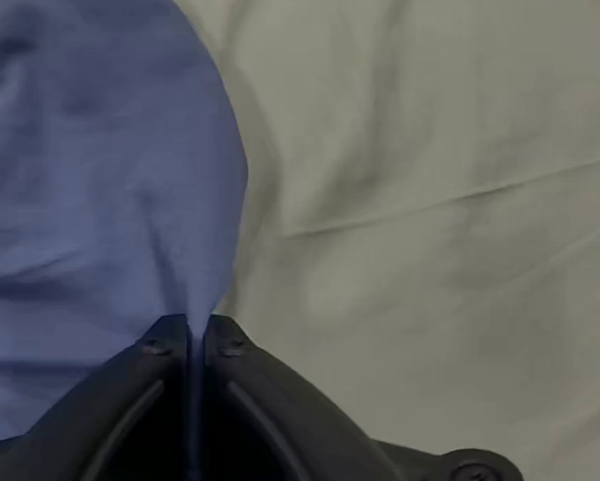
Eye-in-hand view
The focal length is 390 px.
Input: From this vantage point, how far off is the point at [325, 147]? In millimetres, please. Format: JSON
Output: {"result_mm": 145}
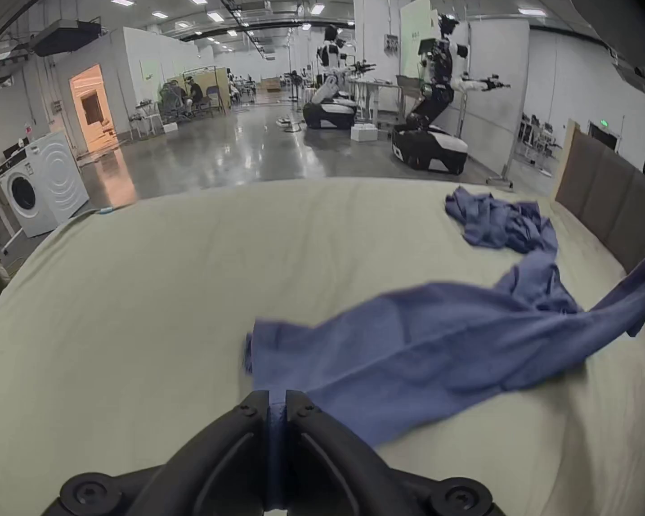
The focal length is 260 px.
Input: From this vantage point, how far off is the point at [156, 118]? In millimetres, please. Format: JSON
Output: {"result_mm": 4382}
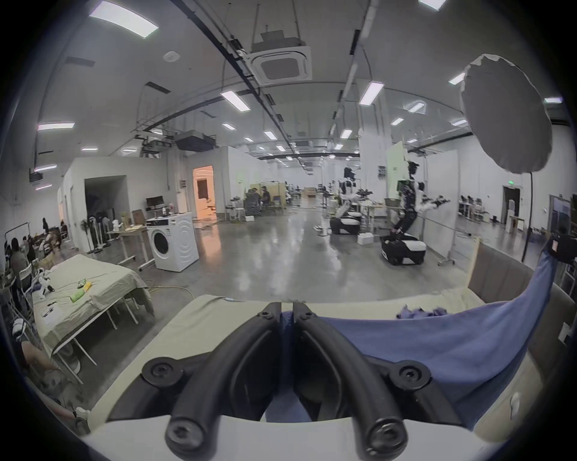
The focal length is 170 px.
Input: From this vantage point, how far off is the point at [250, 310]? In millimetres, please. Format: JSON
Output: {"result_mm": 898}
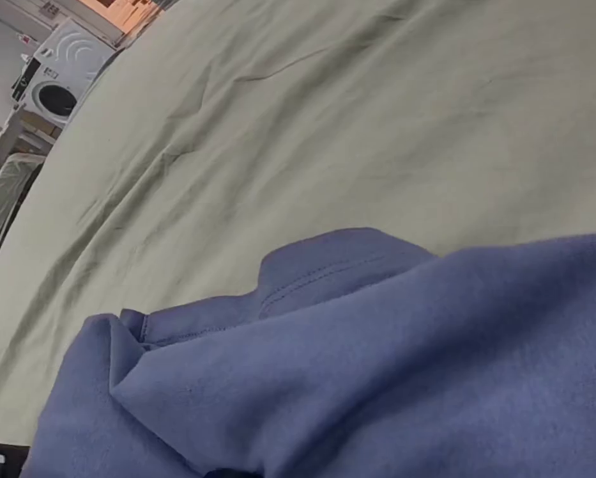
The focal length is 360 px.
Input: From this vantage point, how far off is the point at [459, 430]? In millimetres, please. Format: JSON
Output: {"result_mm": 75}
